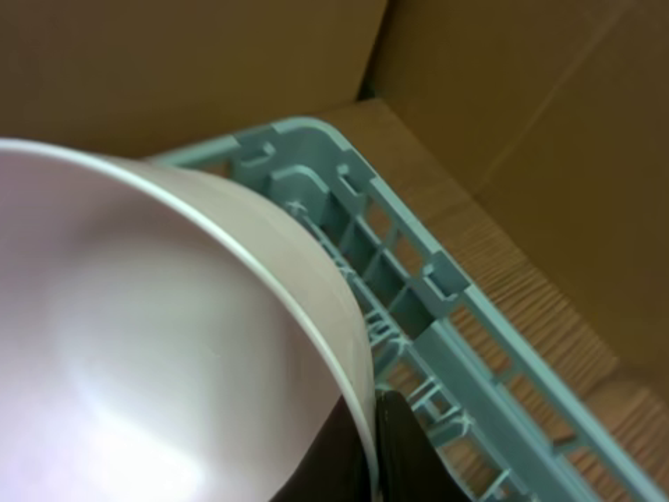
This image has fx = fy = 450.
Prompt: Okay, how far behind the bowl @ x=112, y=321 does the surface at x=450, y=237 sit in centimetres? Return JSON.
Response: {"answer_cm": 29.6}

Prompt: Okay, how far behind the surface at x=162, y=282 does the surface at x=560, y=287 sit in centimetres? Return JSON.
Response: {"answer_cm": 28.7}

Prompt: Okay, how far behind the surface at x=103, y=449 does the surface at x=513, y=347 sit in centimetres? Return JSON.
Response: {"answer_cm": 12.6}

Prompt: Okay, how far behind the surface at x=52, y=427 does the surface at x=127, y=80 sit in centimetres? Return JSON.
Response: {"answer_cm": 20.4}

